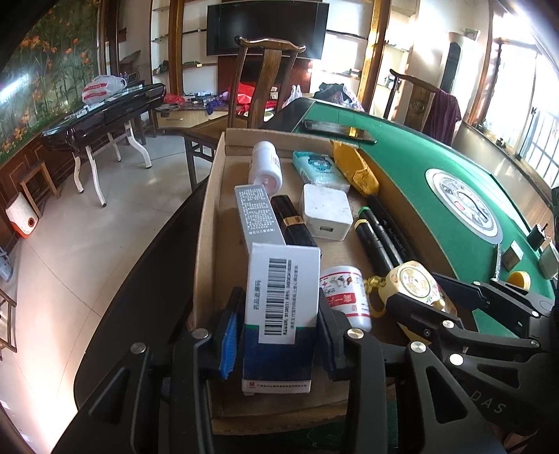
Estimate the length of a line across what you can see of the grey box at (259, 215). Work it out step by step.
Physical size ≈ 2.6 cm
Edges: (240, 220), (273, 212)
Apparent size = √((273 - 240)² + (220 - 212)²) = 34 px
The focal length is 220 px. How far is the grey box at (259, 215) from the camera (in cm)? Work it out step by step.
Distance = focal length · physical size / apparent size = 220 · 2.6 / 34 = 16.8 cm
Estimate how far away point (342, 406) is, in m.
0.102
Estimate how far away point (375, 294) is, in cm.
14.5
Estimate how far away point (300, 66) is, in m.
1.651
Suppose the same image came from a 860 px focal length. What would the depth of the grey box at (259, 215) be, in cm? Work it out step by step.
Distance = focal length · physical size / apparent size = 860 · 2.6 / 34 = 65.8 cm
